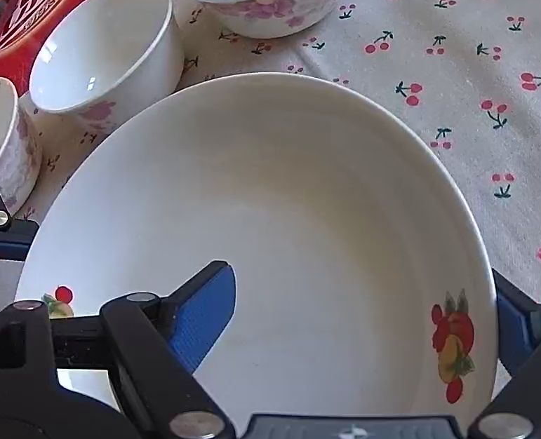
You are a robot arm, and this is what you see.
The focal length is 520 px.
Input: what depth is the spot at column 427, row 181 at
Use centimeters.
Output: about 13.5cm
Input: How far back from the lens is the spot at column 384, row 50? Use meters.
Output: about 0.276m
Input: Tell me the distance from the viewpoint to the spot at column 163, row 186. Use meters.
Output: about 0.186m
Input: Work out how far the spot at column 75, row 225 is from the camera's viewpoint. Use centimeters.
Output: about 18.3cm
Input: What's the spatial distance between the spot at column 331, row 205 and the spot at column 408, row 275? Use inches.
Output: about 1.3in
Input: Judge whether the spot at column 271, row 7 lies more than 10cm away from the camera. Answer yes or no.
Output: yes
